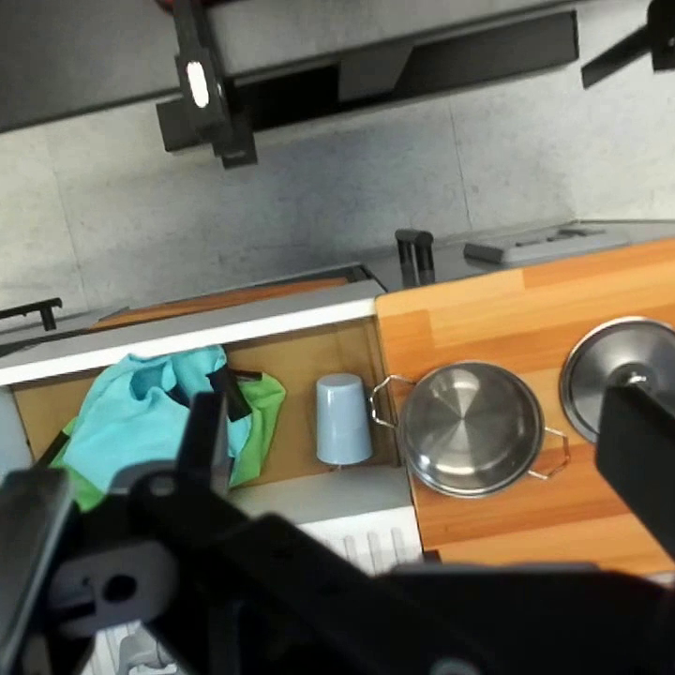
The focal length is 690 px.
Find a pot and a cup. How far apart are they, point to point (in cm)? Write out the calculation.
Pot: pixel (472, 429), depth: about 49.3 cm
Cup: pixel (343, 432), depth: about 56.4 cm
Gap in the image plane: about 8.9 cm
Depth gap = 56.4 - 49.3 = 7.1 cm
Distance = sqrt(gap in the image plane^2 + depth gap^2) = sqrt(8.9^2 + 7.1^2) = 11.4 cm
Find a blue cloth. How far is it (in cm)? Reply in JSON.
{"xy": [131, 420], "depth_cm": 57.7}
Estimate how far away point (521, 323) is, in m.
0.476
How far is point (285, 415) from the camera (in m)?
0.604
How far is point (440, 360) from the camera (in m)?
0.485
